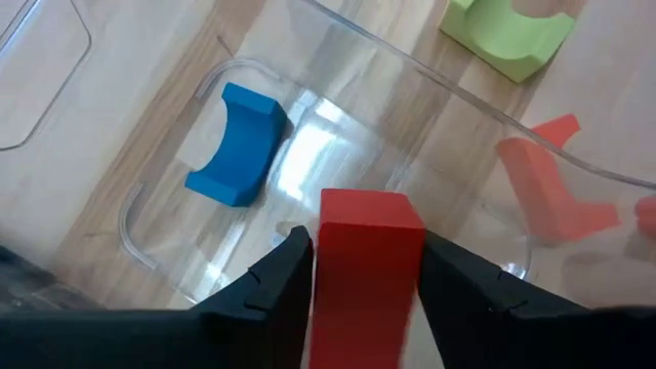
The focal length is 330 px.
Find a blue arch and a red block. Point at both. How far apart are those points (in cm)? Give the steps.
Blue arch: pixel (238, 144), depth ≈ 19.3 cm
Red block: pixel (366, 269), depth ≈ 9.4 cm
Difference across the image ≈ 8.0 cm
Depth difference = 19.3 - 9.4 = 9.9 cm
Straight-line distance = √(difference across the image² + depth difference²) = √(8.0² + 9.9²) = 12.7 cm
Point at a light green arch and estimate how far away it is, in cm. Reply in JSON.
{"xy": [509, 30], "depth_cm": 18.9}
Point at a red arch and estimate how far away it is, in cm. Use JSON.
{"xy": [555, 190], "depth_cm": 16.9}
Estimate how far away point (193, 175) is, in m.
0.172
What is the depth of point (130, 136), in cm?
21.2
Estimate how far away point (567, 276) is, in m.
0.194
